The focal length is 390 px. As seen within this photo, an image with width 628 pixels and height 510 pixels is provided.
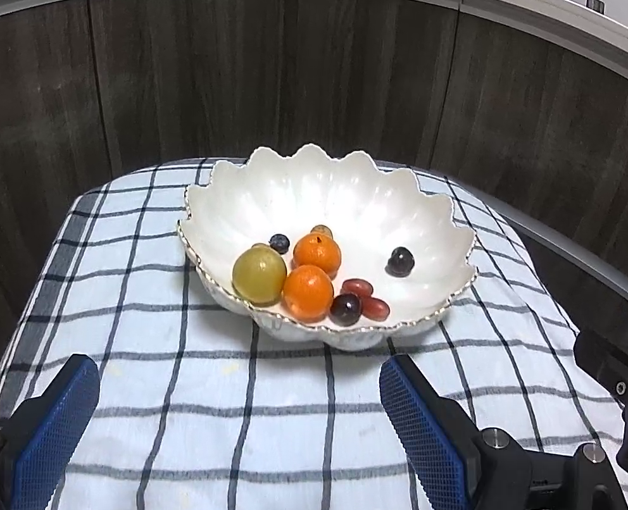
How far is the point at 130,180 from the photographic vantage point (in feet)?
1.579

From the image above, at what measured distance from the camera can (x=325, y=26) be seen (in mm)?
695

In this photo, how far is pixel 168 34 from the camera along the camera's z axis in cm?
54.6

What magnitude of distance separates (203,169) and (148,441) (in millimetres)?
389

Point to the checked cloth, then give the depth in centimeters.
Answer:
(181, 455), 22.6 centimeters

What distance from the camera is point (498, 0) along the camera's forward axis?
0.472m

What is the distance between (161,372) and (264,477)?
115 millimetres

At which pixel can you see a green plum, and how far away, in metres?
[258, 275], 0.316 metres

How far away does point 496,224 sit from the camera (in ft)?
1.653

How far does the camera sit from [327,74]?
0.755 metres

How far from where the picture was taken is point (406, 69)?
2.139ft

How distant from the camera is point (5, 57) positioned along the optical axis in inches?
13.54

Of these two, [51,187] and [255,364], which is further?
[51,187]

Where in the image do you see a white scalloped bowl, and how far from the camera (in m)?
(371, 202), 0.457 m

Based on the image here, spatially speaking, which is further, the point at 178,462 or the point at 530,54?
the point at 530,54

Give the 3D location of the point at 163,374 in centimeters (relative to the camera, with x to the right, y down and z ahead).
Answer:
(-11.3, 9.4, 27.4)

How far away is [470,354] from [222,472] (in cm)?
23.6

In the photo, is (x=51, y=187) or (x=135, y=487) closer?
(x=135, y=487)

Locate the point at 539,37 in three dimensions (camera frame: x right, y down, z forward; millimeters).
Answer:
(380, -336, 477)

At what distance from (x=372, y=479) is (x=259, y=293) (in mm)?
174
